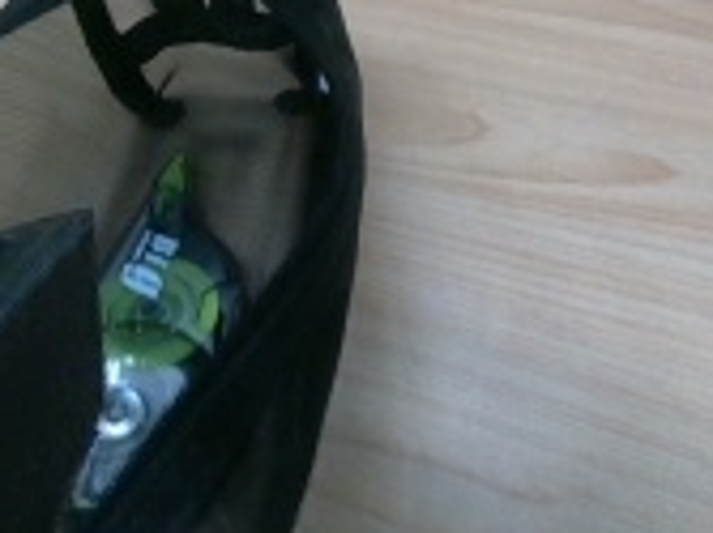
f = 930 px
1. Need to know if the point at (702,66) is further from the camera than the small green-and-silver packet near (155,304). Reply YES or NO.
YES
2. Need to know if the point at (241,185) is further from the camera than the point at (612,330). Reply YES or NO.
YES
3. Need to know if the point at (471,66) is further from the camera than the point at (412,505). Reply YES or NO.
YES
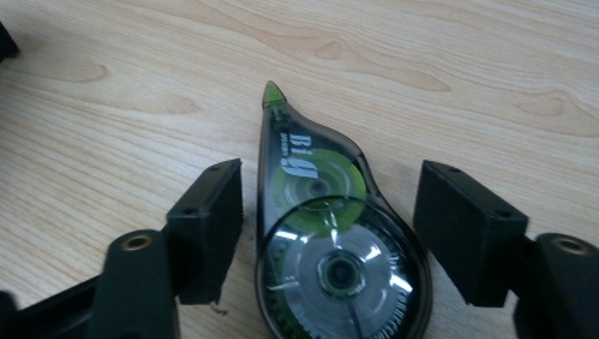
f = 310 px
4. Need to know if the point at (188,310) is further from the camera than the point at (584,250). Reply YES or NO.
YES
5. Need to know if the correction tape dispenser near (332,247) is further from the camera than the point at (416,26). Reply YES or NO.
NO
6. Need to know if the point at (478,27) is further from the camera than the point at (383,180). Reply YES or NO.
YES
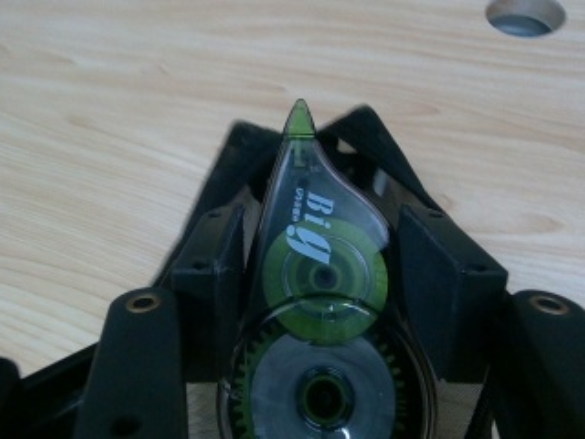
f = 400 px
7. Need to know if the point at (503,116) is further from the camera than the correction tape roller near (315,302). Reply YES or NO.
YES
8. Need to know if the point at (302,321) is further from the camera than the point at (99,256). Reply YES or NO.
NO
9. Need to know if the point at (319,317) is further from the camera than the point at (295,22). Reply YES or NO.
NO
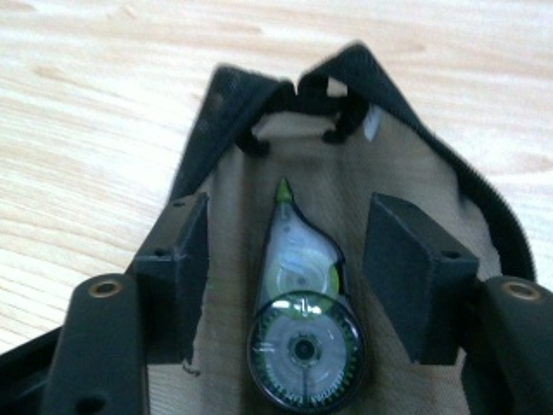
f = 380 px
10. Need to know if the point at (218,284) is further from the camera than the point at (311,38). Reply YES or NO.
NO
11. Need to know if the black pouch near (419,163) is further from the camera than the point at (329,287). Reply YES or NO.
YES
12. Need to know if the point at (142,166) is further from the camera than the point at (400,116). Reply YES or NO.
YES
